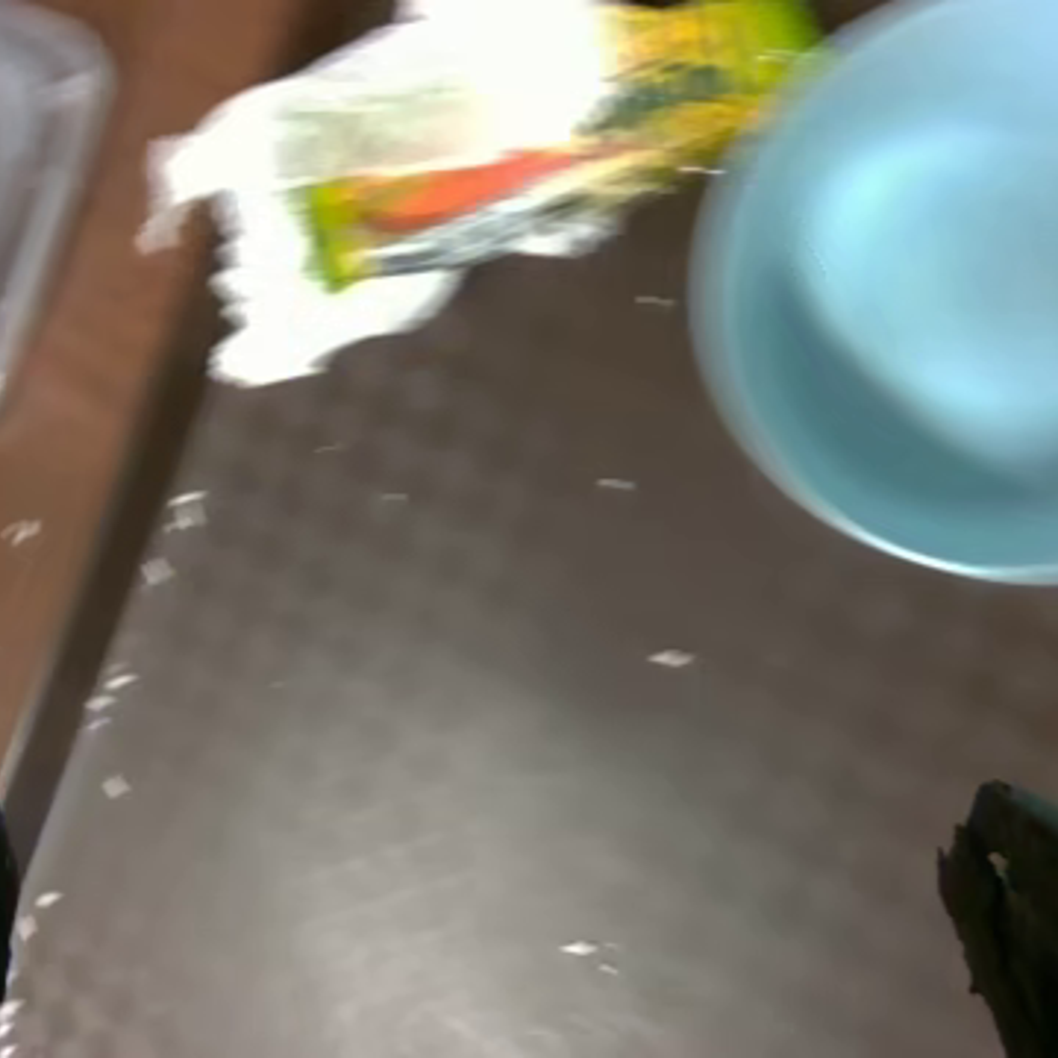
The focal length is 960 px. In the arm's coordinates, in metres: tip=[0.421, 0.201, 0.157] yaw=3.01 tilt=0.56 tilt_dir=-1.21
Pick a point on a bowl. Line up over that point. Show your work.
Bowl: pixel (1053, 248)
Spot straight below the gripper: (650, 694)
Offset right in the picture ~ 0.094 m
Offset up in the picture ~ 0.106 m
Picture right, in the arm's axes = (cos(yaw), sin(yaw)) = (cos(3.01), sin(3.01)) = (-0.991, 0.131)
Picture up, in the arm's axes = (-sin(yaw), cos(yaw)) = (-0.131, -0.991)
Move = offset right * picture right + offset up * picture up = 0.094 * (-0.991, 0.131) + 0.106 * (-0.131, -0.991) = (-0.107, -0.093) m
Goal = tip + move = (0.421, 0.201) + (-0.107, -0.093) = (0.314, 0.108) m
Length of the move = sqrt((-0.107)**2 + (-0.093)**2) = 0.142 m
Lined up before the move (within 0.02 m)? 0.142 >= 0.02, so no
